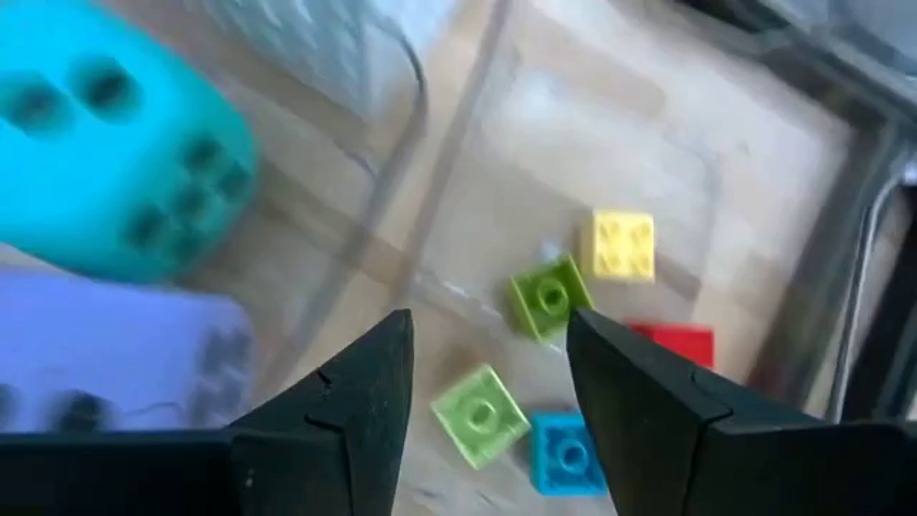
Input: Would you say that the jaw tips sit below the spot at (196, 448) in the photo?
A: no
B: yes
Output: A: no
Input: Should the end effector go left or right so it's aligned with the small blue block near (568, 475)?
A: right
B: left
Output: A: right
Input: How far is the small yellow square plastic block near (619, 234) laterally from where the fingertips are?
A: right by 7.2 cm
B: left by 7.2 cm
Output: A: right by 7.2 cm
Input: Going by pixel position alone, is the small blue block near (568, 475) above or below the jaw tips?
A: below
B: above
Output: A: below
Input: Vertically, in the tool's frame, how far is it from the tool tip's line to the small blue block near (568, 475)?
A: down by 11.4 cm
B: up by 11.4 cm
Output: A: down by 11.4 cm
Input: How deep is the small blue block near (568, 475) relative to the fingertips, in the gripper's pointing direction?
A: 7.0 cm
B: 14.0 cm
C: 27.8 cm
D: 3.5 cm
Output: A: 7.0 cm
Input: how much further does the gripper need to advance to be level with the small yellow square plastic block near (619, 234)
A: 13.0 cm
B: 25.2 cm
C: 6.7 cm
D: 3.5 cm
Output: A: 13.0 cm
